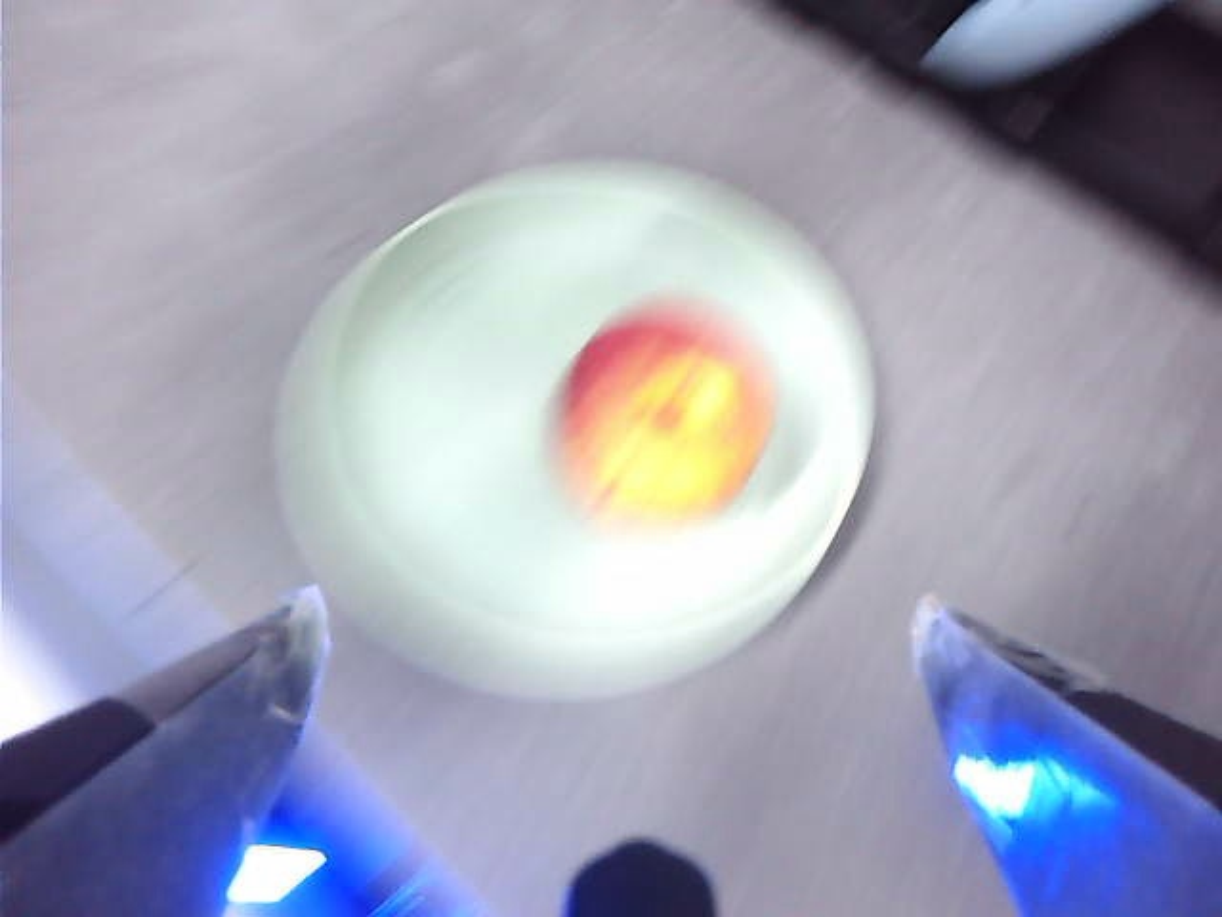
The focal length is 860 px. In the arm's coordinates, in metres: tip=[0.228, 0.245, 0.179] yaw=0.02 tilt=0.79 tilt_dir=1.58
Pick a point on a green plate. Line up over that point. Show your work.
Green plate: pixel (413, 554)
Where the gripper would land: (614, 741)
Offset right in the image ~ -0.075 m
Offset up in the image ~ 0.064 m
Image right, in the arm's axes = (cos(yaw), sin(yaw)) = (cos(0.02), sin(0.02)) = (1.000, 0.020)
Image up, in the arm's axes = (-sin(yaw), cos(yaw)) = (-0.020, 1.000)
Move = offset right * image right + offset up * image up = -0.075 * (1.000, 0.020) + 0.064 * (-0.020, 1.000) = (-0.076, 0.062) m
Goal = tip + move = (0.228, 0.245) + (-0.076, 0.062) = (0.152, 0.307) m
Distance to move = sqrt((-0.076)**2 + 0.062**2) = 0.098 m
Lined up to begin with (within 0.02 m)? 0.098 >= 0.02, so no
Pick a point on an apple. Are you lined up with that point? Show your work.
Apple: pixel (671, 411)
Where the gripper would land: (614, 741)
Offset right in the image ~ 0.015 m
Offset up in the image ~ 0.088 m
Image right, in the arm's axes = (cos(yaw), sin(yaw)) = (cos(0.02), sin(0.02)) = (1.000, 0.020)
Image up, in the arm's axes = (-sin(yaw), cos(yaw)) = (-0.020, 1.000)
Move = offset right * image right + offset up * image up = 0.015 * (1.000, 0.020) + 0.088 * (-0.020, 1.000) = (0.013, 0.088) m
Goal = tip + move = (0.228, 0.245) + (0.013, 0.088) = (0.241, 0.333) m
Distance to move = sqrt(0.013**2 + 0.088**2) = 0.089 m
Lined up (within 0.02 m)? 0.089 >= 0.02, so no
